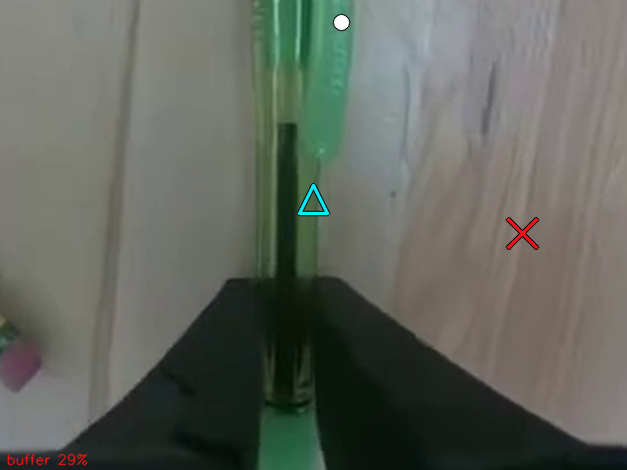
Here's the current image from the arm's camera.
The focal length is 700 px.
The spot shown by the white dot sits 4 inches from the camera.
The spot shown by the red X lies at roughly 4 inches from the camera.
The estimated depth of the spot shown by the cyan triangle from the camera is 4 inches.
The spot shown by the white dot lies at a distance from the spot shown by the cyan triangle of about 1 inch.
